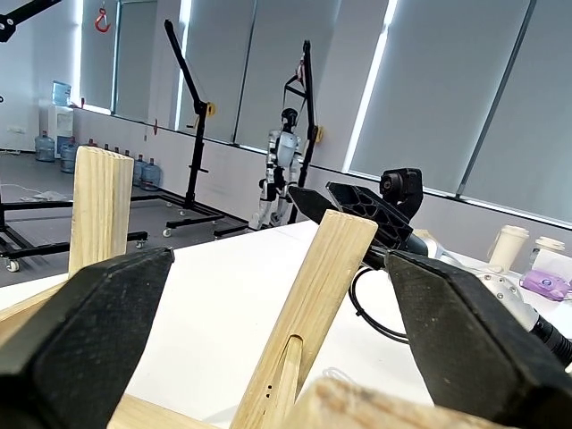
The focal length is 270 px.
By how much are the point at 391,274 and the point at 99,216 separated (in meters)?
0.15

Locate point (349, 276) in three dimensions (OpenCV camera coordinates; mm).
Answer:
(33, 23, 143)

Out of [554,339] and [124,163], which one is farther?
[554,339]

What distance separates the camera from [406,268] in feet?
0.28

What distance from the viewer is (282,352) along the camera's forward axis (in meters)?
0.15

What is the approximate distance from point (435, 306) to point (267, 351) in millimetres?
107

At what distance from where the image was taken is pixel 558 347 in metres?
0.28

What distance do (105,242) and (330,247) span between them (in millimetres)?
126

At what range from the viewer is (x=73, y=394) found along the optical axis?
0.05 meters

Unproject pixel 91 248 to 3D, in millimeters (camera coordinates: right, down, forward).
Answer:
(-109, 8, 153)

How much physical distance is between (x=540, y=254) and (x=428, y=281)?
4.080 ft

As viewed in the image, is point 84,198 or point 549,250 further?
point 549,250

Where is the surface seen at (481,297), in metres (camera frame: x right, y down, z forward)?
(0.044, 0.014, 0.062)

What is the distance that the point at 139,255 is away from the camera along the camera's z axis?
3.18 inches

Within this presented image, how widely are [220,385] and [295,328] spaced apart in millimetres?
219

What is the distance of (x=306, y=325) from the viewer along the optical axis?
0.15m

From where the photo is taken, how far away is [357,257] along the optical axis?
14.3 centimetres

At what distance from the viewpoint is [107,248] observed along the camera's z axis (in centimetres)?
15.4

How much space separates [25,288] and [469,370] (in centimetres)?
51.8

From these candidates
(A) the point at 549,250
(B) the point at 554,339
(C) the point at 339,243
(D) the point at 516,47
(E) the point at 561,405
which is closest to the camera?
(E) the point at 561,405

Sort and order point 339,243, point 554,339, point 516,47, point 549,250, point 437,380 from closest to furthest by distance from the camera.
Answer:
point 437,380 < point 339,243 < point 554,339 < point 549,250 < point 516,47

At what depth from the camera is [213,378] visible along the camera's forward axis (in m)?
0.32

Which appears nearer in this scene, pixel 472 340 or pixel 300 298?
pixel 472 340
